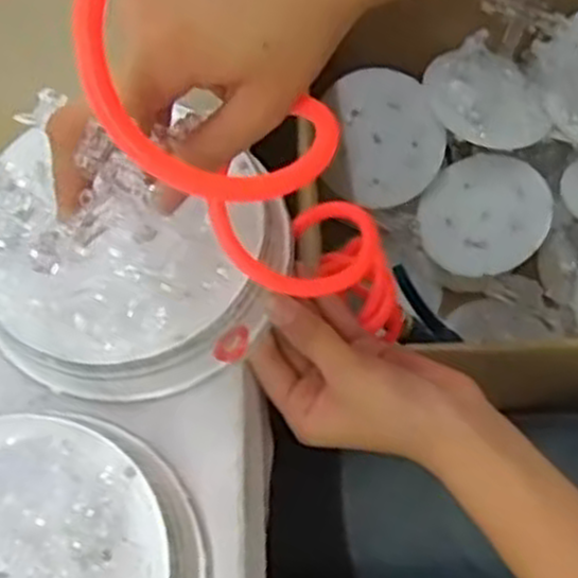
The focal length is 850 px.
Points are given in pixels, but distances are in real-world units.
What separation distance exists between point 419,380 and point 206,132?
0.522 feet

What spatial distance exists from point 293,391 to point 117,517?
0.343 ft

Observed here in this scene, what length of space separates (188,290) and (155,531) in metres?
0.11

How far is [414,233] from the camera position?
32.35 inches

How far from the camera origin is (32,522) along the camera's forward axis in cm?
35.9

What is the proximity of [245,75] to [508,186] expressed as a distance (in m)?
0.56

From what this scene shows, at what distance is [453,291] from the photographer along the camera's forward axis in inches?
35.25

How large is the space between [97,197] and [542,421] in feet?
1.32

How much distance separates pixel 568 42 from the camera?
77.4cm

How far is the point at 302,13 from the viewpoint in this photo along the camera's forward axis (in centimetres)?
30.4

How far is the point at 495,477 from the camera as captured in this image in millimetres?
378

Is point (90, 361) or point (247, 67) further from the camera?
point (90, 361)

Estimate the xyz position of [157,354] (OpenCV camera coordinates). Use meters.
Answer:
(-0.057, 0.029, 0.386)

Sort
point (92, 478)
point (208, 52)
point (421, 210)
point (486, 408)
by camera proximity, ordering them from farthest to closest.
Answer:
point (421, 210) > point (486, 408) > point (92, 478) > point (208, 52)

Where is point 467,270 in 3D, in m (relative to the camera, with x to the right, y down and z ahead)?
(0.171, -0.017, 0.797)

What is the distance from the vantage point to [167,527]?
36.0cm

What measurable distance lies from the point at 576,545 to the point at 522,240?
0.46 m

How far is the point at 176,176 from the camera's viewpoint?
0.27m

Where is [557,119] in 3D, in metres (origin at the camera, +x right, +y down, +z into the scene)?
(0.261, -0.165, 0.804)

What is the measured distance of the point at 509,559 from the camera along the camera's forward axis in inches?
14.65

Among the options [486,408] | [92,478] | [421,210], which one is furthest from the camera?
[421,210]

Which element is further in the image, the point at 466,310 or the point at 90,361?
the point at 466,310
